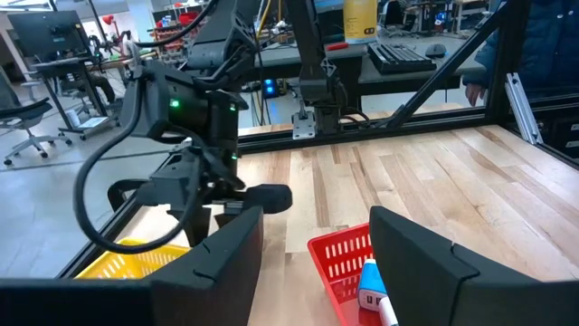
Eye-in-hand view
(1) Align with the red tray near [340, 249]: left or right?
Solution: Right.
(2) How far away along the pointing direction is the red tray from the gripper fingertips?
Solution: About 6.5 inches.
